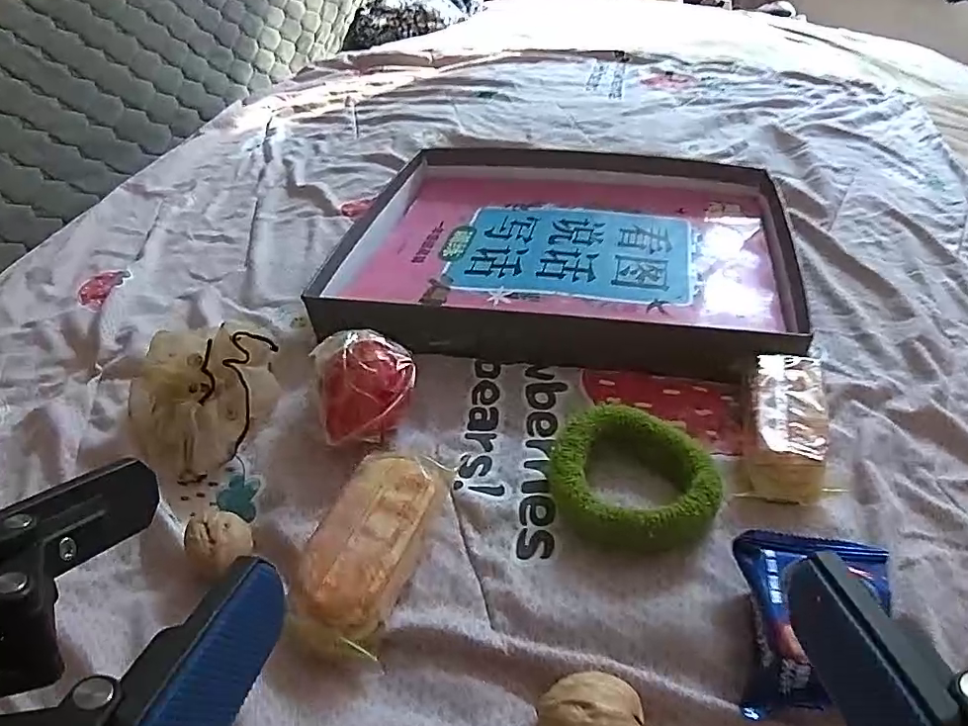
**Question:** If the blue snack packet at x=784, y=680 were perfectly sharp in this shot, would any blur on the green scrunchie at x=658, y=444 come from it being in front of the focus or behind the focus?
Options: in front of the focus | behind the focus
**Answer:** behind the focus

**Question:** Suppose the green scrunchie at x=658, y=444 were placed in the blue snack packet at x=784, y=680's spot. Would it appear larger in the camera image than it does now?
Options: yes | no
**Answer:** yes

